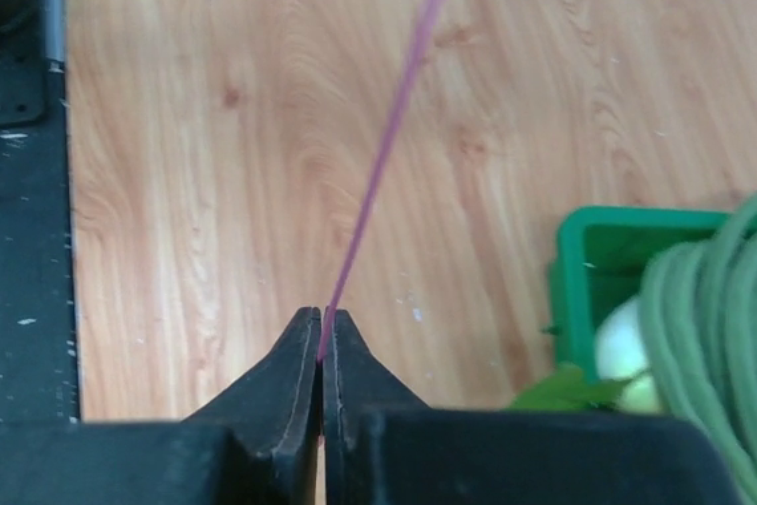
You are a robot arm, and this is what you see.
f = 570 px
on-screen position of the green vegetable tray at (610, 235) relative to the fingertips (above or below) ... above
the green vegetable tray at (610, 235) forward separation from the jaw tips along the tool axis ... 0.13 m
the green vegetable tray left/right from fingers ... 0.17 m to the right
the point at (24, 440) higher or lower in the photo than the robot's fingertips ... lower
